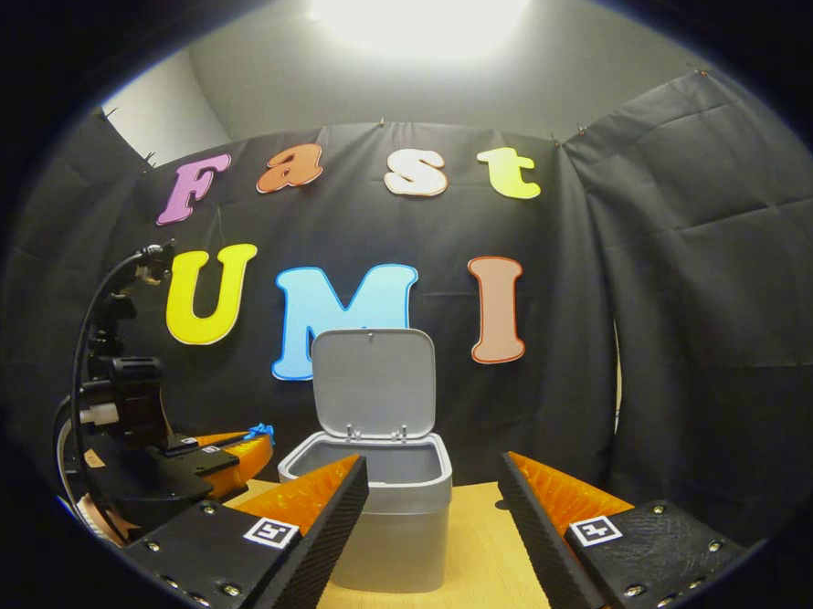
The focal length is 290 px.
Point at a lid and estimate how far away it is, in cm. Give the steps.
Pixel: (371, 361)
Endpoints: (312, 384), (435, 384)
Apparent size = 435 - 312 = 123 px
True size ~ 19.6 cm
Depth = focal length * true size / apparent size = 290 * 19.6 / 123 = 46.2 cm
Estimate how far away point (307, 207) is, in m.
0.679
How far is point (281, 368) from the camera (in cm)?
61.2
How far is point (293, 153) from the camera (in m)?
0.696
